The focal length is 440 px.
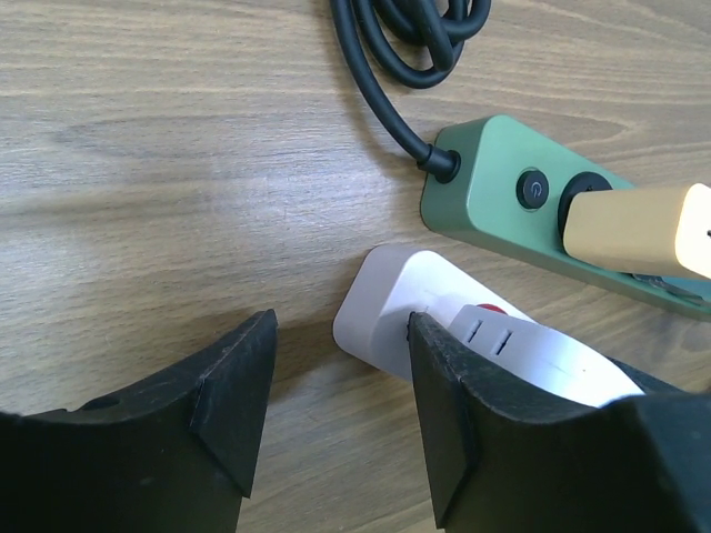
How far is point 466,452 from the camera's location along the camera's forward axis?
77 mm

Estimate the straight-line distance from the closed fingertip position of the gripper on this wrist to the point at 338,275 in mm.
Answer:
24

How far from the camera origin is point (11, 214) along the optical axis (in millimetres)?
121

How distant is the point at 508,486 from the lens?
6.1 centimetres

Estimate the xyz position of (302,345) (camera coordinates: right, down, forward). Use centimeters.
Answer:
(-2.1, 2.8, 16.5)

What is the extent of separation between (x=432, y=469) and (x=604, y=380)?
0.156 feet

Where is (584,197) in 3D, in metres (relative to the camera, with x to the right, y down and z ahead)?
(0.087, -0.029, 0.166)

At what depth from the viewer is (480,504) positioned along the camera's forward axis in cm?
7.4

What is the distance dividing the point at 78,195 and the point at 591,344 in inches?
9.85

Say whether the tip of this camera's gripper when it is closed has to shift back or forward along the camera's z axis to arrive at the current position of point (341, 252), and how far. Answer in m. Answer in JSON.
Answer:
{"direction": "forward", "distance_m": 0.019}

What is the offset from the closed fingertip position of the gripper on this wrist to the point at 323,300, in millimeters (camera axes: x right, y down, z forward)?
(-7, -6, 17)

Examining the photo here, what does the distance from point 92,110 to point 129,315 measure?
0.206 ft

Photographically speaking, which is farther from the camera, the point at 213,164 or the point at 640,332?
the point at 640,332

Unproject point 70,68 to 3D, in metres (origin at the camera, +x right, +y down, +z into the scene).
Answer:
(-0.083, -0.059, 0.124)

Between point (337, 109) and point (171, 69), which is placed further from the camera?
point (337, 109)

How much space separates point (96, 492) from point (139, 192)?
102mm

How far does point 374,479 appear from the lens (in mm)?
185

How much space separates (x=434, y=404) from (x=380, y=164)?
100mm

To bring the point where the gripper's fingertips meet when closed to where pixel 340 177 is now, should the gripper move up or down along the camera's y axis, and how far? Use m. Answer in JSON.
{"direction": "up", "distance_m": 0.052}

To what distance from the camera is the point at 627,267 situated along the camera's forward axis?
0.516 ft

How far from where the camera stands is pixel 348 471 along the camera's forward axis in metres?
0.179

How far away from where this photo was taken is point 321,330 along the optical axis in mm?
168

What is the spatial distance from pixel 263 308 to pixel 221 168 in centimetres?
5.0

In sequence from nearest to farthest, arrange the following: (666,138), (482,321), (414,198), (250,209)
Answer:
(482,321) → (250,209) → (414,198) → (666,138)

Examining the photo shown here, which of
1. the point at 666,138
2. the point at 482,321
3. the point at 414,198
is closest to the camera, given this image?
the point at 482,321

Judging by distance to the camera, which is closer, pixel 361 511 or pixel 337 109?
pixel 337 109

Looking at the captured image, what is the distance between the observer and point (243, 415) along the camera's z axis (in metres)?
0.113
